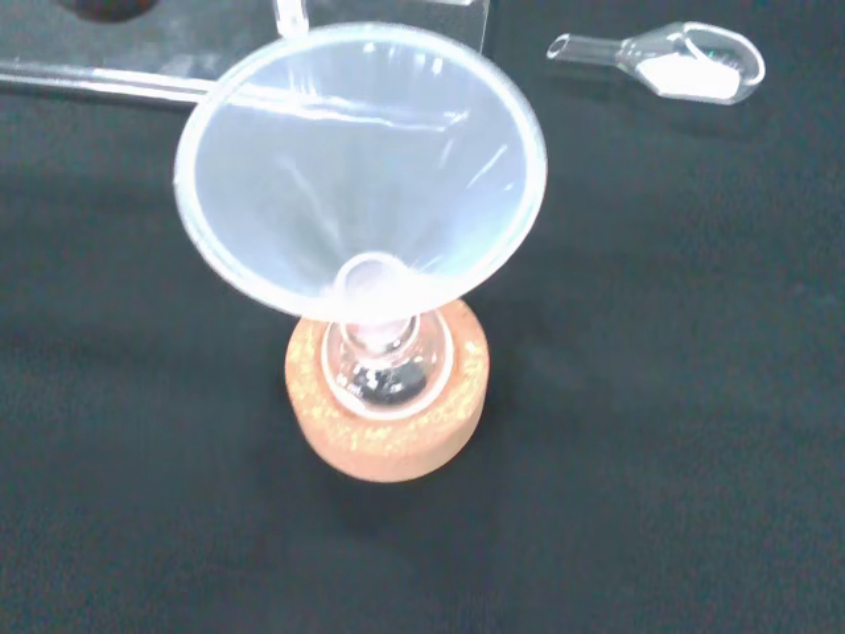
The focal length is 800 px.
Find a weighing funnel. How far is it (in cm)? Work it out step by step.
Position in the image: (672, 64)
Opposite edges: (551, 45), (765, 70)
Span in pixels = √((765 - 551)² + (70 - 45)²) = 215 px
True span ≈ 10.8 cm
Depth = focal length · true span / span in pixels = 800 · 10.8 / 215 = 40.2 cm
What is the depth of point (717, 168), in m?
0.39
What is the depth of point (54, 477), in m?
0.32
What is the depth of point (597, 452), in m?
0.33
